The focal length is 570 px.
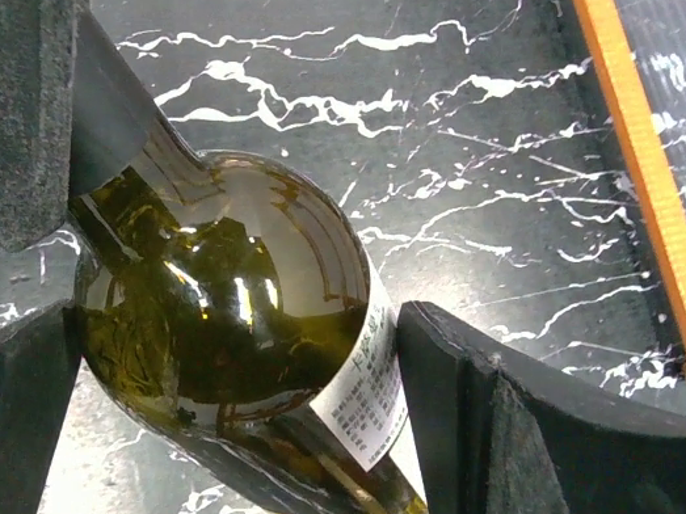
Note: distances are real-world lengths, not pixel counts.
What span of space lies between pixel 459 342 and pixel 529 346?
23.6 centimetres

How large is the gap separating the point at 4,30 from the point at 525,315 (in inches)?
12.32

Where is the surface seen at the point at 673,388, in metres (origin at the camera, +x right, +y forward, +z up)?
(0.189, 0.354, -0.076)

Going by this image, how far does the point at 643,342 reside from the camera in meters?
0.353

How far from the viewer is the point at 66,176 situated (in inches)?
3.23

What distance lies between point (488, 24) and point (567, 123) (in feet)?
0.254

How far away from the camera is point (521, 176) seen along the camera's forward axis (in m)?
0.348

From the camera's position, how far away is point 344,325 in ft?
0.414

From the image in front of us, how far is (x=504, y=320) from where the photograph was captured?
33.2 cm

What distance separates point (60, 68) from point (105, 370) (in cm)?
7.5

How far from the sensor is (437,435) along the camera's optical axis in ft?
0.401

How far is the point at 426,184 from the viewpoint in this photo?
0.332 meters

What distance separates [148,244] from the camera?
10.9cm

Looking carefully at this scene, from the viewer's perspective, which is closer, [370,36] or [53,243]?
[53,243]

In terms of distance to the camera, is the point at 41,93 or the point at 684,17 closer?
the point at 41,93

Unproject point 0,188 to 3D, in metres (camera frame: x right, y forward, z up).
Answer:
(-0.051, 0.078, 0.010)

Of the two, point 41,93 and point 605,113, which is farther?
point 605,113
